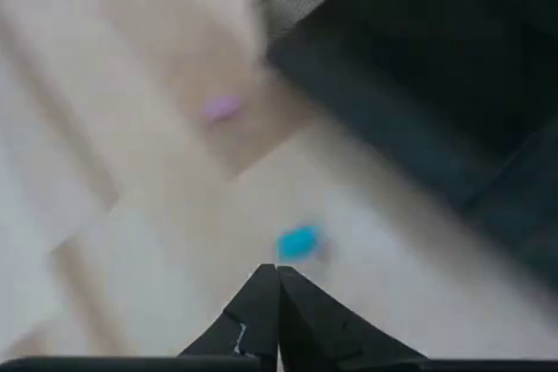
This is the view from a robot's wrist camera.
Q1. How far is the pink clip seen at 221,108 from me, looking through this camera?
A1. 181 mm.

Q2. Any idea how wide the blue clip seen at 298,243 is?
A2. 17 mm.

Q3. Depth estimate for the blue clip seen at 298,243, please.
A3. 153 mm.

